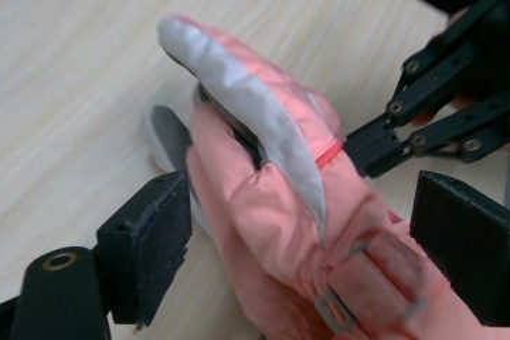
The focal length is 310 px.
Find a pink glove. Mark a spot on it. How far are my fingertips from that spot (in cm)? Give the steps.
Where the fingertips would meet: at (301, 190), depth ≈ 11.4 cm
Pink glove: at (336, 279), depth ≈ 11.4 cm
Forward = object depth − fingertip depth = 11.4 − 11.4 = 0.0 cm
Right of the fingertips ≈ 1.3 cm
Down from the fingertips ≈ 3.3 cm
Straight-line distance = √(forward² + right² + down²) = √(0.0² + 1.3² + 3.3²) = 3.5 cm
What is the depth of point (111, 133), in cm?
19.3
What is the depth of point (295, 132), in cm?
11.9
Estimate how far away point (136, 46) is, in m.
0.223
